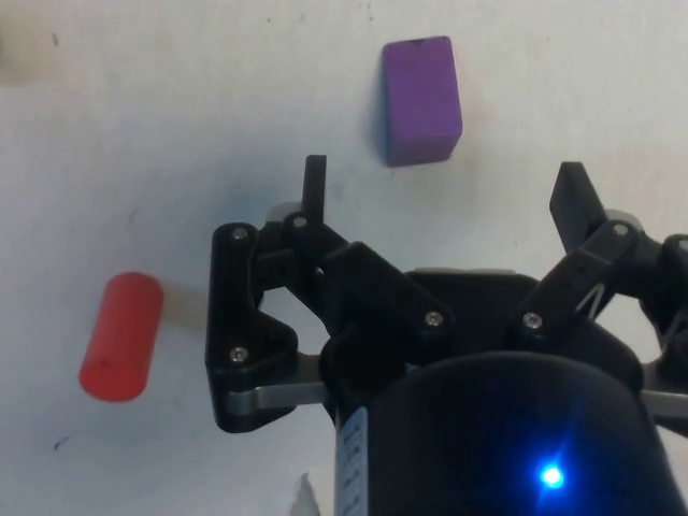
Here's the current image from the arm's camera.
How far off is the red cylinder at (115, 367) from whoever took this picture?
28.7 centimetres.

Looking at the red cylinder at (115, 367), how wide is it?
2.7 centimetres.

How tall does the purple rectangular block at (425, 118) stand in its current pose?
3.1 centimetres.

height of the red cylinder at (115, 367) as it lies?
6.3 centimetres.

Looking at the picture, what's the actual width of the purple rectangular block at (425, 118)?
2.9 centimetres.

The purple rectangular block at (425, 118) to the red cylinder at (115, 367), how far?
17.0 centimetres.

